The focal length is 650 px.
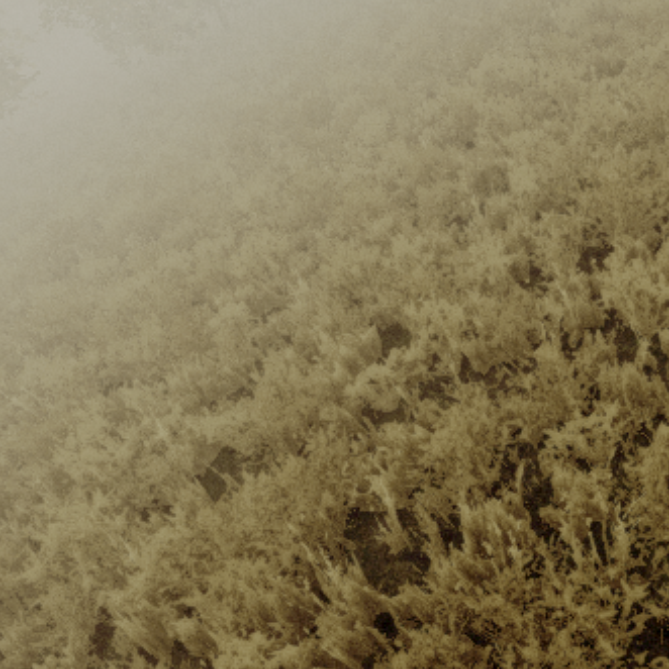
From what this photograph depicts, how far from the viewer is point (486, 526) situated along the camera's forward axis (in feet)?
11.4

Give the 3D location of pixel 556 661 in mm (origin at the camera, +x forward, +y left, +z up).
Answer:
(2595, -888, -1264)

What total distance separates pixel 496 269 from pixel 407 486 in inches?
77.8

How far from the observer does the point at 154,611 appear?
4219 mm

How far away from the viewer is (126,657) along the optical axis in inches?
176

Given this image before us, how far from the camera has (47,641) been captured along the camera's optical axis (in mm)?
4497

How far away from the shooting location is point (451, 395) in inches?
175

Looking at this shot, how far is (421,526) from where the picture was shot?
3993 mm

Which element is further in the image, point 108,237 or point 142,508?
point 108,237

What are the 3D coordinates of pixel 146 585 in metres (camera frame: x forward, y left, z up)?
(4.32, 1.09, -1.48)

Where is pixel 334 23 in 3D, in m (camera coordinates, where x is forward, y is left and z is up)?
(15.96, -0.05, 8.04)

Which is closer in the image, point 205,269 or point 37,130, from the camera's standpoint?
point 205,269

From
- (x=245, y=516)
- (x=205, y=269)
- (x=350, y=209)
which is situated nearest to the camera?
(x=245, y=516)

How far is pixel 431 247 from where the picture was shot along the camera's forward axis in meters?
5.88

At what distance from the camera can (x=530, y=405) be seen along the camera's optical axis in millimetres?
3830

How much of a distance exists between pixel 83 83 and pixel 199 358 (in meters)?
30.5

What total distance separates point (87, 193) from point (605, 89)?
9990 millimetres

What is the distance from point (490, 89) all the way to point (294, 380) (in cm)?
539

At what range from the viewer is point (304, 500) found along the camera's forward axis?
3819mm

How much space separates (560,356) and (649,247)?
1595 millimetres

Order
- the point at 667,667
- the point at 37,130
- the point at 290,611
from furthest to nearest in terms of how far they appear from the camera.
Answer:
the point at 37,130 → the point at 290,611 → the point at 667,667

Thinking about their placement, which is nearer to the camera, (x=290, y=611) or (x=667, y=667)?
(x=667, y=667)

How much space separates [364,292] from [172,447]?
2020mm
